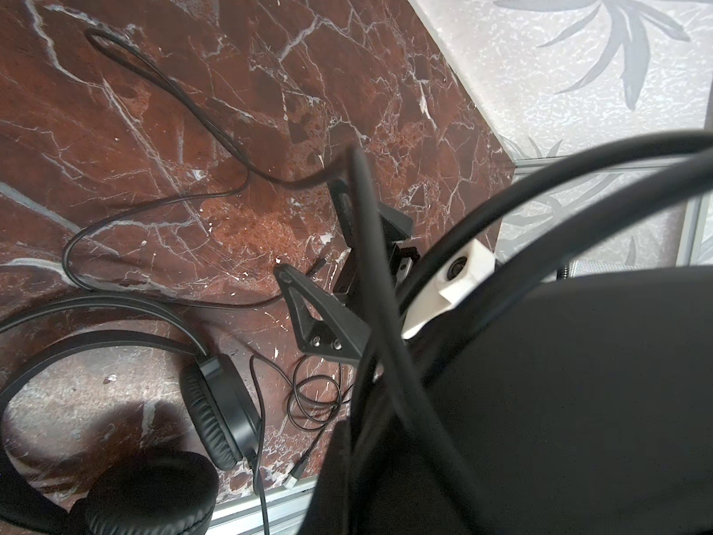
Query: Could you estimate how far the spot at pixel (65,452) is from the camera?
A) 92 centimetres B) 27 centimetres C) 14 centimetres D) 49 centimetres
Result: B) 27 centimetres
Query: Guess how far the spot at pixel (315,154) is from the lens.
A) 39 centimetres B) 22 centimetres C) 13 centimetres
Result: A) 39 centimetres
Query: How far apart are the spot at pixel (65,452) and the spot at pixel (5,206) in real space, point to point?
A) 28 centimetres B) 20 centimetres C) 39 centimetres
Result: B) 20 centimetres
